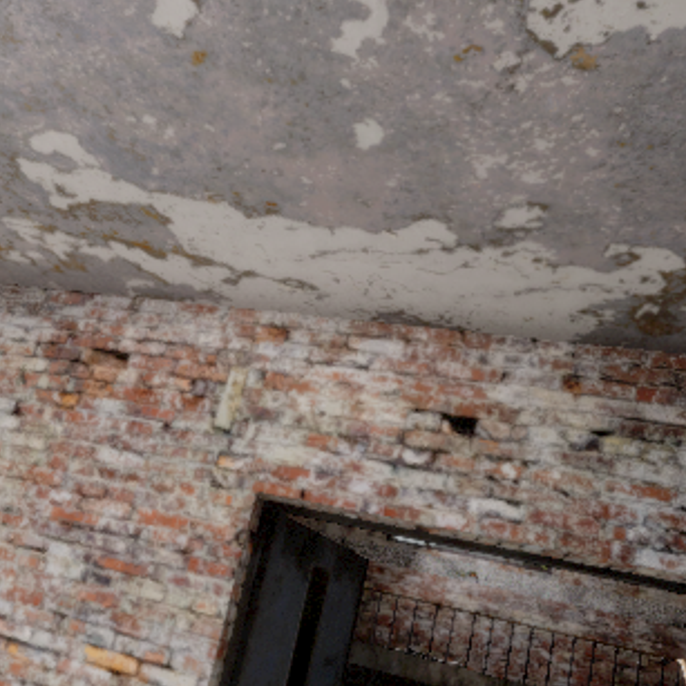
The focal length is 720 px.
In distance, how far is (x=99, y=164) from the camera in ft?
9.85

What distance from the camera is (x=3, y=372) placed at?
158 inches

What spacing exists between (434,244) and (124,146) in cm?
132

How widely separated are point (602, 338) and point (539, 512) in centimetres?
86

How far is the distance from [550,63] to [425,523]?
197 cm

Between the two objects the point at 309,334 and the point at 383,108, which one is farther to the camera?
the point at 309,334

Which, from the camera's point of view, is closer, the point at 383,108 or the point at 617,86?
the point at 617,86

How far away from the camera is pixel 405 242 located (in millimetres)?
3175

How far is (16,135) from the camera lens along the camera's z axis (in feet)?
9.54

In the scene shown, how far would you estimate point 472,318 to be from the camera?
3.67 metres

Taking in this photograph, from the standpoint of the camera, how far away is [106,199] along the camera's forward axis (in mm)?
3241

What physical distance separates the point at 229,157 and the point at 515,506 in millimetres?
1978

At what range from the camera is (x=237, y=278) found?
3704 mm

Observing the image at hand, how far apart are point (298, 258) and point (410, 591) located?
31.5 ft

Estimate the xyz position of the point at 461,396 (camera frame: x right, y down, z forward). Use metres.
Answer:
(0.55, 0.28, 3.65)

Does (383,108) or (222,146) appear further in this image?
(222,146)

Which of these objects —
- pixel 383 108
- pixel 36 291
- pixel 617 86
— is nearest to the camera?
pixel 617 86

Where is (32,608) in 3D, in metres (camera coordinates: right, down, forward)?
(-1.62, 1.39, 3.38)

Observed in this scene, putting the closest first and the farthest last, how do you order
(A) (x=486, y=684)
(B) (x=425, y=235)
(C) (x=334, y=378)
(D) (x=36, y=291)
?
(B) (x=425, y=235) → (C) (x=334, y=378) → (D) (x=36, y=291) → (A) (x=486, y=684)

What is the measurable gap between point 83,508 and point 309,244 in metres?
1.81

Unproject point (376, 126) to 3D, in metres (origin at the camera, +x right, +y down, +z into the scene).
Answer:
(0.08, -0.70, 2.58)

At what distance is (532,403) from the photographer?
3605mm

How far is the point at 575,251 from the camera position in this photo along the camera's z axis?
10.0ft
